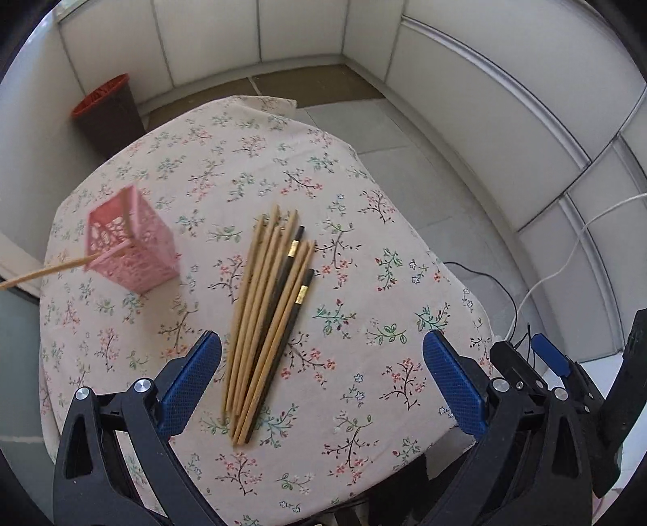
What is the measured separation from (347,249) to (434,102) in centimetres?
67.6

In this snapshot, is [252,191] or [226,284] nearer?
[226,284]

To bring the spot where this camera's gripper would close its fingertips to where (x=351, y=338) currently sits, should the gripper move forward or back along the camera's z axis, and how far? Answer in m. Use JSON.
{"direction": "forward", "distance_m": 0.114}

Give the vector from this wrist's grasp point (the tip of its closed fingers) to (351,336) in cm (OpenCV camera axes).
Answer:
(2.8, 3.8, 11.5)

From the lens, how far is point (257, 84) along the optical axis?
2.810ft

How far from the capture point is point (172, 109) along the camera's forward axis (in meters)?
0.774

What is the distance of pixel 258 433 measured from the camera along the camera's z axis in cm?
19.9

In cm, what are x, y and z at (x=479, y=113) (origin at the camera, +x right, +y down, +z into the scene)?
(41.8, -40.4, 48.2)

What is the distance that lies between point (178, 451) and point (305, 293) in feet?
0.768

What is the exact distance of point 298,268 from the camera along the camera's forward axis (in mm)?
264

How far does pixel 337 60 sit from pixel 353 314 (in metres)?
1.283

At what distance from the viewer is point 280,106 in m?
0.460

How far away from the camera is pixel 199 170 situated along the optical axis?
318mm

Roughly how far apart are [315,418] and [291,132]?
395 mm

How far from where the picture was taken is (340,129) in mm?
749

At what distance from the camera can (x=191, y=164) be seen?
0.321 m

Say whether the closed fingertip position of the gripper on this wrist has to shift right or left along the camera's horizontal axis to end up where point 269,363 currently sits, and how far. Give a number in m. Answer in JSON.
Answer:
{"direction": "left", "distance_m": 0.052}

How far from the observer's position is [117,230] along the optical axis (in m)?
0.204

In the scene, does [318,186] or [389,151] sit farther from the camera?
[389,151]

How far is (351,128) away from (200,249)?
699mm

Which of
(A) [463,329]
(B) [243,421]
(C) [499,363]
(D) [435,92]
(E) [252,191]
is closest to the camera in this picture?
(C) [499,363]

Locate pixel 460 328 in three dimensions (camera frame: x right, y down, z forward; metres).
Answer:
(0.160, 0.074, 0.253)

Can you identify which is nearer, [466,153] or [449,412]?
[449,412]

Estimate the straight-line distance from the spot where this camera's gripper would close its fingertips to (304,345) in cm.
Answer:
11.9

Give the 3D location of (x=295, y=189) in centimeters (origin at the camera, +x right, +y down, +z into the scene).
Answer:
(-3.6, -9.6, 31.2)

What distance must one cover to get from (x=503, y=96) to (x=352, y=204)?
528 mm

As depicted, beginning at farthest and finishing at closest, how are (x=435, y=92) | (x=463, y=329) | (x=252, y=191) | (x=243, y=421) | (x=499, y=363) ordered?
1. (x=435, y=92)
2. (x=252, y=191)
3. (x=463, y=329)
4. (x=243, y=421)
5. (x=499, y=363)
